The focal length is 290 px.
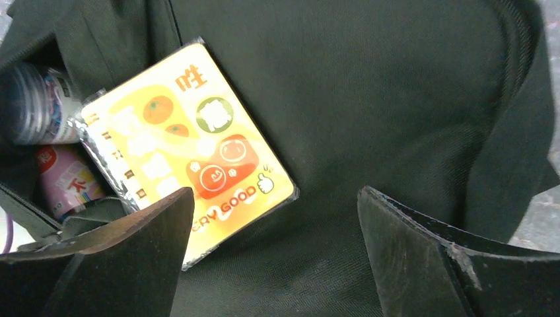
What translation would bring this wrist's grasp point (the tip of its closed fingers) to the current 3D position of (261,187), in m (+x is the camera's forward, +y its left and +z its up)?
(0.020, 0.008, 0.000)

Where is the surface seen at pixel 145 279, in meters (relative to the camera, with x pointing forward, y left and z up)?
(0.094, 0.044, -0.040)

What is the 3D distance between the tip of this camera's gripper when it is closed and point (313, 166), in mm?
31

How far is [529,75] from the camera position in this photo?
126mm

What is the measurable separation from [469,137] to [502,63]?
0.036 metres

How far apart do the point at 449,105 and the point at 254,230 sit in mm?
129

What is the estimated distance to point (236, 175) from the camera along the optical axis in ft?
0.558

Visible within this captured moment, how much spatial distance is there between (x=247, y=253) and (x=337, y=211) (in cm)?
6.2

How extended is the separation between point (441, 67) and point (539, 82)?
41mm

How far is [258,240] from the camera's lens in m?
0.178

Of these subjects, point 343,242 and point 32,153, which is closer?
point 343,242

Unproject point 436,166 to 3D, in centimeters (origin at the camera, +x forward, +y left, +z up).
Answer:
(14.4, -8.0, -0.3)

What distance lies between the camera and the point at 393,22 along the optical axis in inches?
5.65

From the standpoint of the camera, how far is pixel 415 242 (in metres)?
0.087

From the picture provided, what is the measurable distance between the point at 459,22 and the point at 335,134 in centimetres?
7.8

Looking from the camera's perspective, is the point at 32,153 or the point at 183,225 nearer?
the point at 183,225

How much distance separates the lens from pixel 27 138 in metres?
0.188

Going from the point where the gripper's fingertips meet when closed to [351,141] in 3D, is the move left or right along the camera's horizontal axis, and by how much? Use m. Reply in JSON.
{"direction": "right", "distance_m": 0.042}

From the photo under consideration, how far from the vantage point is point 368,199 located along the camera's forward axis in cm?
12.9

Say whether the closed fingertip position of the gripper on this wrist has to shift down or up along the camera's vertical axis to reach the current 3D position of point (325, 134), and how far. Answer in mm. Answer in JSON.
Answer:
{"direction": "up", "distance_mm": 31}

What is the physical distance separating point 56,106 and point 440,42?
237 mm

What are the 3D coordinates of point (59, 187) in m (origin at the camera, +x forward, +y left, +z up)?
(0.203, 0.157, -0.020)

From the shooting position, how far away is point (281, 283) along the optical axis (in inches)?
6.76

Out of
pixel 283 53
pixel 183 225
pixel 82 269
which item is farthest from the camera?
pixel 283 53

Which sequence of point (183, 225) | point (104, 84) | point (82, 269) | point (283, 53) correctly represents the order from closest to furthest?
1. point (82, 269)
2. point (183, 225)
3. point (283, 53)
4. point (104, 84)

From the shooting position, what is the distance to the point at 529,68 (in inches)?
4.94

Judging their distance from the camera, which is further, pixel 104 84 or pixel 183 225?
pixel 104 84
